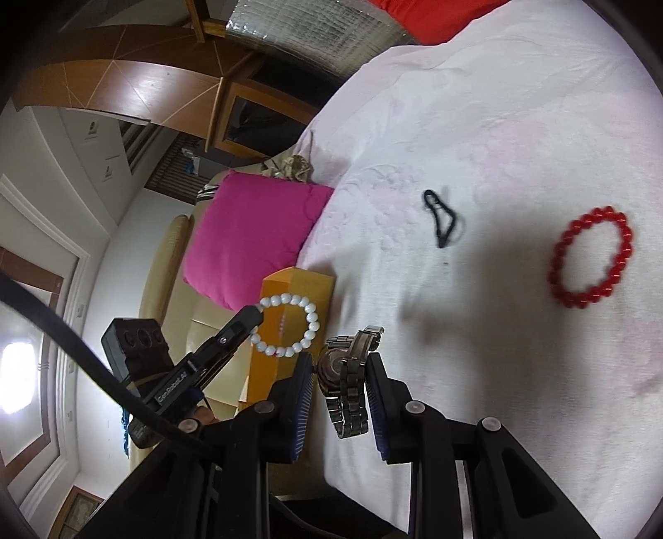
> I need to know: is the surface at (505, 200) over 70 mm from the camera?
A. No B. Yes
B.
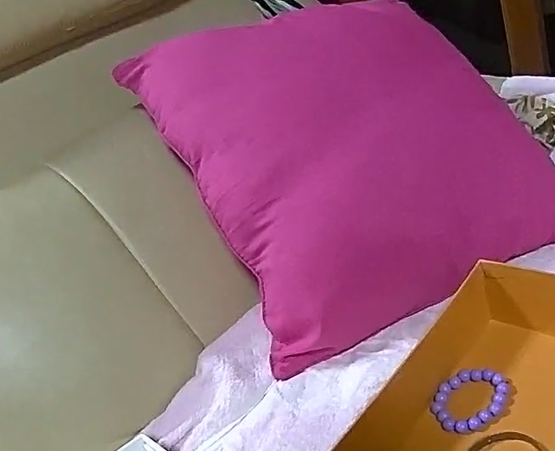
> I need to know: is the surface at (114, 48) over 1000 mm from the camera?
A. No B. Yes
A.
